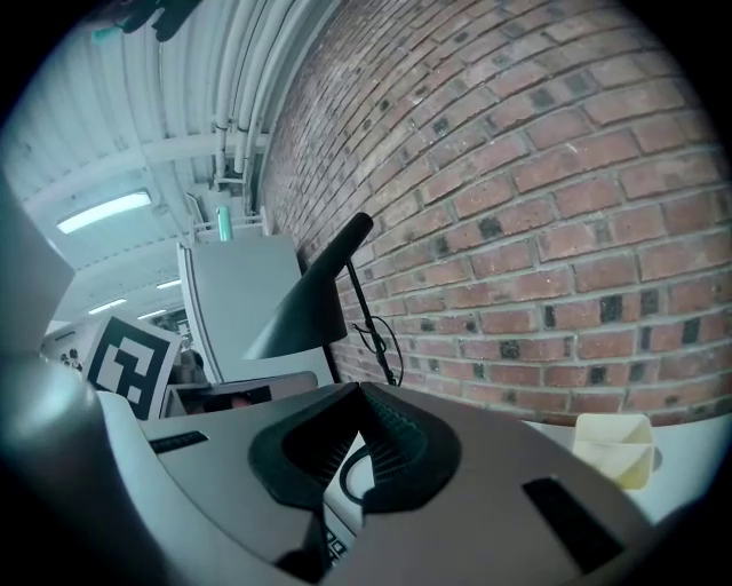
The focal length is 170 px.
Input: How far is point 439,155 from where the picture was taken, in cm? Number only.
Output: 27.8
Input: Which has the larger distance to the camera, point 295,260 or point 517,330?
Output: point 295,260
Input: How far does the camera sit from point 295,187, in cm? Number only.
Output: 81.5
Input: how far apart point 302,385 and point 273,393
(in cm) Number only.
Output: 3.3
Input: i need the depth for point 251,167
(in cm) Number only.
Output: 125.1
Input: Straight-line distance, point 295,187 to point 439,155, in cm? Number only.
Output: 81.5
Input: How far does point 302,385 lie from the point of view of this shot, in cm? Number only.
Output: 15.5
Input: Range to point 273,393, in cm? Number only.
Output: 12.7
